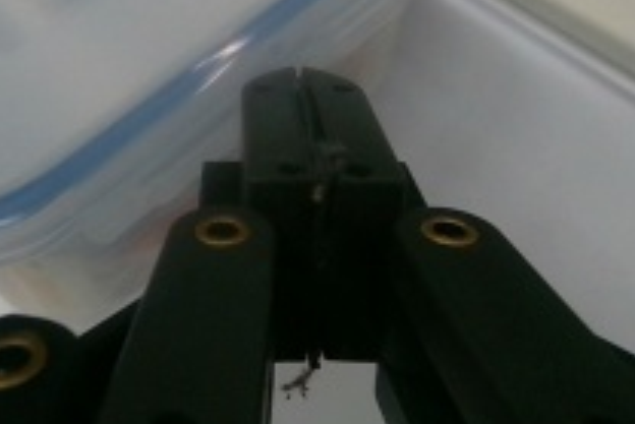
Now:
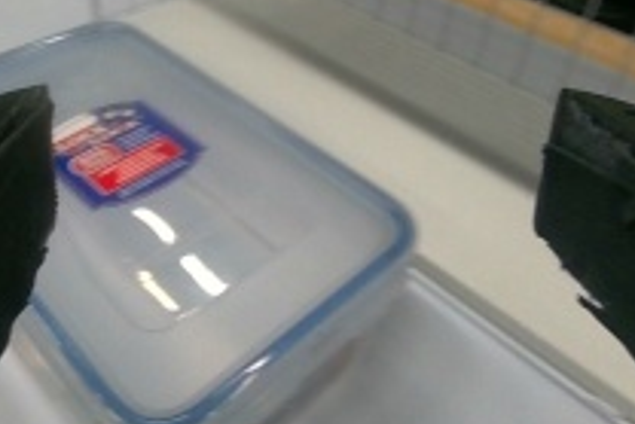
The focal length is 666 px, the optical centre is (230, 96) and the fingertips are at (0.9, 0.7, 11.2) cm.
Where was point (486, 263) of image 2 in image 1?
out of view
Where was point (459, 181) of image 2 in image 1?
out of view
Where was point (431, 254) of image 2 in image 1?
out of view
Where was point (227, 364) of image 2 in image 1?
[101, 107]
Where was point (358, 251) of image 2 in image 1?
out of view
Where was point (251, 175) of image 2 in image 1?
out of view
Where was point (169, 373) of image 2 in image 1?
[0, 128]
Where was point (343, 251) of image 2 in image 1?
out of view
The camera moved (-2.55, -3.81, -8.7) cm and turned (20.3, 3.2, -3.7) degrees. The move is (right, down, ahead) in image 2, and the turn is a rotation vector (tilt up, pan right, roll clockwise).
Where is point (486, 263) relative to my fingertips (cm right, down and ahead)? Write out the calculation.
Same point in image 1: out of view, so can't triangulate
Depth: about 28.5 cm
Right of the camera = (x - centre x) * depth / focal length = (486 - 230) * 28.5 / 666 = 11.0 cm
Down from the camera = (y - centre y) * depth / focal length = (263 - 96) * 28.5 / 666 = 7.1 cm
From the fingertips = (right, down, depth) - fingertips = (11.0, 7.1, 28.5) - (0.9, 0.7, 11.2) = (10.1, 6.4, 17.3) cm
Between the fingers? no
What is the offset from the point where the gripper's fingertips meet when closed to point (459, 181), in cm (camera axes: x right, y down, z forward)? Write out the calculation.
Same point in image 1: out of view, so can't triangulate
Depth: about 32.8 cm
Right of the camera = (x - centre x) * depth / focal length = (459 - 230) * 32.8 / 666 = 11.3 cm
Down from the camera = (y - centre y) * depth / focal length = (181 - 96) * 32.8 / 666 = 4.2 cm
From the fingertips = (right, down, depth) - fingertips = (11.3, 4.2, 32.8) - (0.9, 0.7, 11.2) = (10.4, 3.5, 21.6) cm
Between the fingers? no
